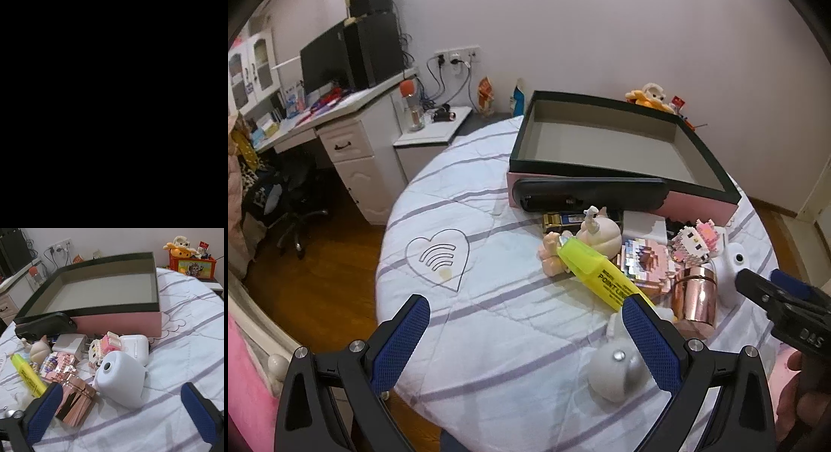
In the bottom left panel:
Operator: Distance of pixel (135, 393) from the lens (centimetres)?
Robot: 13.7cm.
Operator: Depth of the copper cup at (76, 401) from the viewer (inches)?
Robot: 5.6in.
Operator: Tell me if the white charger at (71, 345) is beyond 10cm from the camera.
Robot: Yes.
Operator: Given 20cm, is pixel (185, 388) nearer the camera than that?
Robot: Yes.
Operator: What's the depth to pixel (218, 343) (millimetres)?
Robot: 169mm.
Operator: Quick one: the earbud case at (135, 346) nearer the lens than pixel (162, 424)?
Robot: No.
